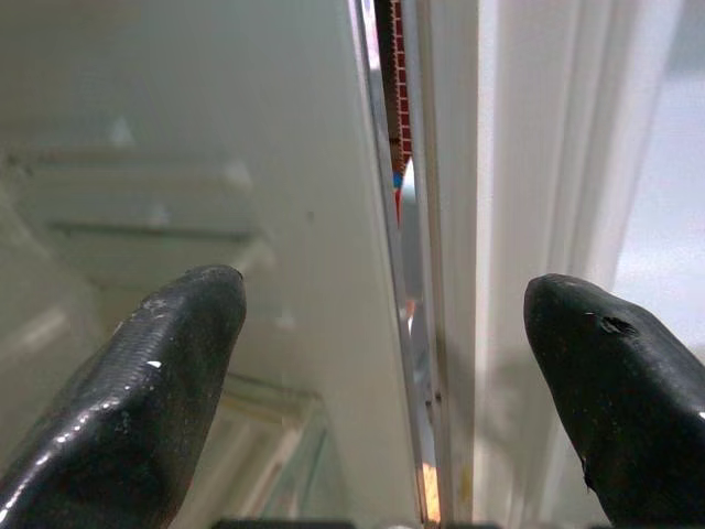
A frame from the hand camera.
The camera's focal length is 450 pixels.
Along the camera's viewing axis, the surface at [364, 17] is 203 millimeters out.
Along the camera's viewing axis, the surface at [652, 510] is 63 millimeters out.
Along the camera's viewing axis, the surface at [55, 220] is 380 millimeters out.
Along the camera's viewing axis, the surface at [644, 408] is 64 millimeters out.
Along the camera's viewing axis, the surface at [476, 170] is 223 millimeters out.
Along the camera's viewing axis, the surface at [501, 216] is 233 millimeters out.
